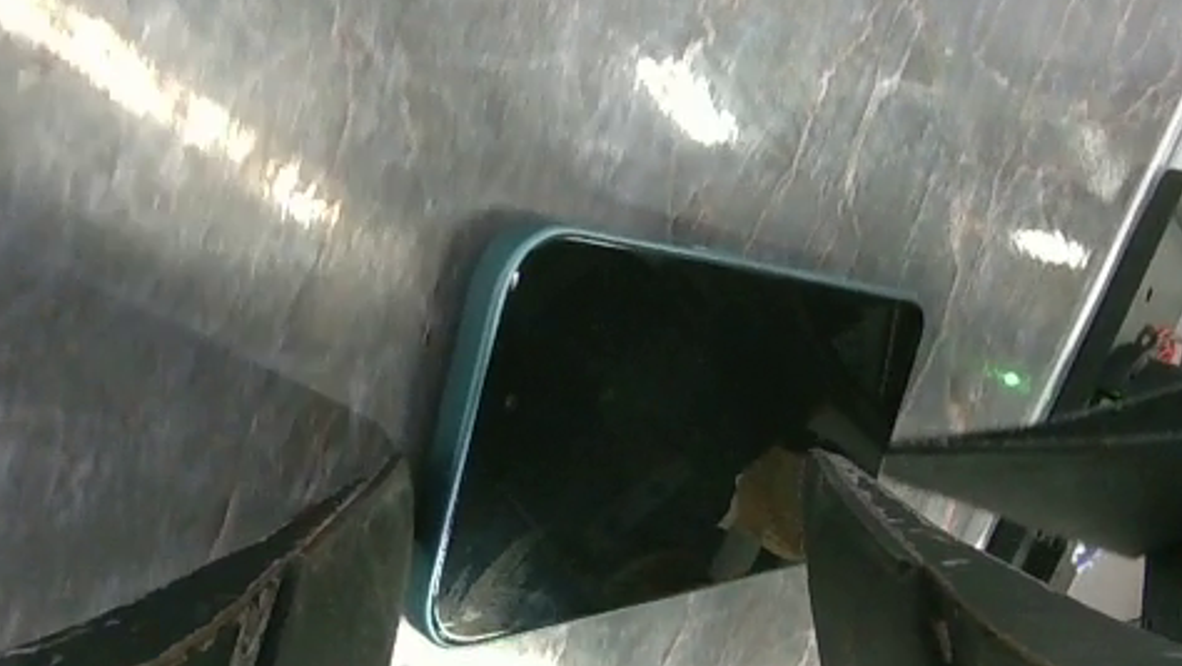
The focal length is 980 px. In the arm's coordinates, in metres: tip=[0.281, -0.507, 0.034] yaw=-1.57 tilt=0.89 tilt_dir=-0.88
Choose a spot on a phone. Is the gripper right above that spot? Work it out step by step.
Phone: at (629, 377)
Spot straight below the gripper: (540, 435)
Offset right in the image ≈ 0.020 m
Offset up in the image ≈ 0.005 m
Image right, in the arm's axes = (cos(yaw), sin(yaw)) = (cos(-1.57), sin(-1.57)) = (0.001, -1.000)
Image up, in the arm's axes = (-sin(yaw), cos(yaw)) = (1.000, 0.001)
Move = offset right × image right + offset up × image up = 0.020 × (0.001, -1.000) + 0.005 × (1.000, 0.001) = (0.005, -0.020) m
Target = tip + move = (0.281, -0.507) + (0.005, -0.020) = (0.286, -0.527) m
Length of the move = √(0.005² + (-0.020)²) = 0.021 m
Lined up (within 0.02 m)? 0.021 ≥ 0.02, so no
